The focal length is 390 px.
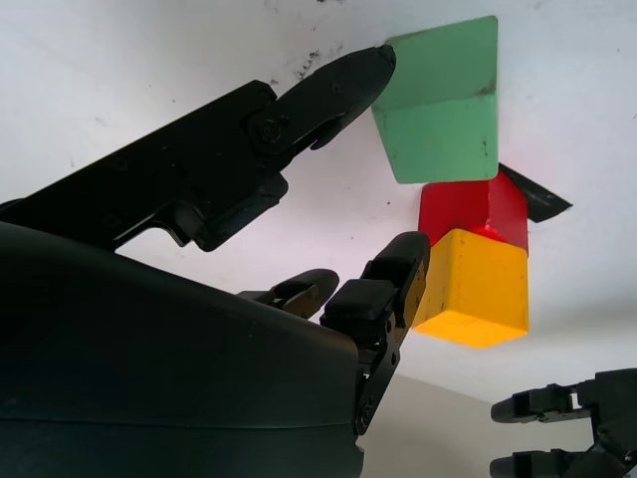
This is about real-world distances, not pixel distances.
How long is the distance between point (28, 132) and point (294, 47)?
0.266m

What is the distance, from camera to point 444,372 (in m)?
0.695

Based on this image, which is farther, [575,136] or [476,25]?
[575,136]

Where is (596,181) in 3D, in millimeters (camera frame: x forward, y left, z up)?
(221, -154, 33)

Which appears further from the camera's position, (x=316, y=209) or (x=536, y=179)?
(x=316, y=209)

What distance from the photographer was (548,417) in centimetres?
33.9

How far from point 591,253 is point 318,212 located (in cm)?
20.6

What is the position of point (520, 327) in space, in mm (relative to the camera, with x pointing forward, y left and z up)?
(193, -96, -43)

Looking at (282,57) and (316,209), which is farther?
(316,209)

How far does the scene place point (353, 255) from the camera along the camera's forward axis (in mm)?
374

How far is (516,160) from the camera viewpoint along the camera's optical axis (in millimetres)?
222

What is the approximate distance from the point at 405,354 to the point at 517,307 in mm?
468

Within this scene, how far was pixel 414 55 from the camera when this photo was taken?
0.517 ft

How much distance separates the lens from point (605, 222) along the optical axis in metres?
0.250

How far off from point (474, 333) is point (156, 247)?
1.302ft

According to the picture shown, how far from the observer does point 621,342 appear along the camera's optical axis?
410mm

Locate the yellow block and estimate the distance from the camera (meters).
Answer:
(477, 288), 0.197 meters

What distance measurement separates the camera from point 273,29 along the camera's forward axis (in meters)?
0.187
